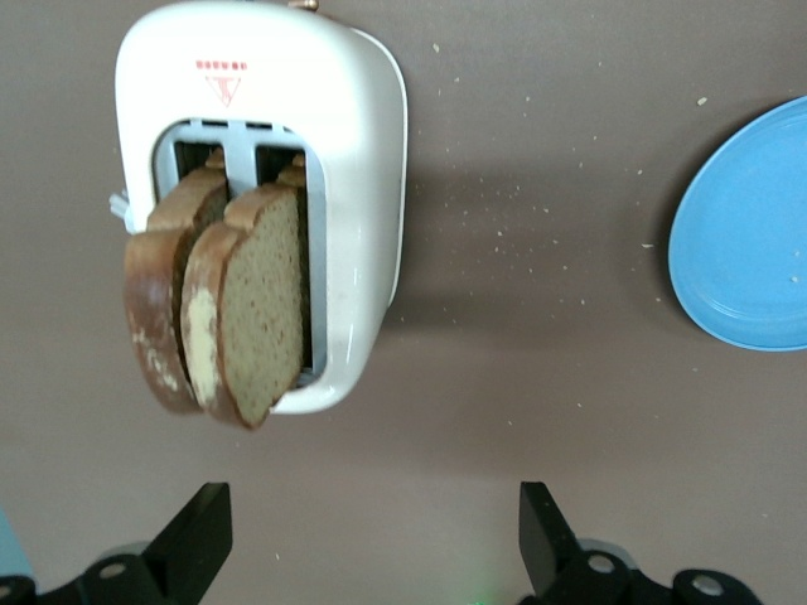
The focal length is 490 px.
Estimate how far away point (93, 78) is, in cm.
37.7
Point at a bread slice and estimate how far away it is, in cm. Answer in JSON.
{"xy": [242, 322], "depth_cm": 21.2}
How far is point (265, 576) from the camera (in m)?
0.609
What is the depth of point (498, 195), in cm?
38.9
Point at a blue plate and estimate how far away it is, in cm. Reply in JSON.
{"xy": [738, 240], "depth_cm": 38.1}
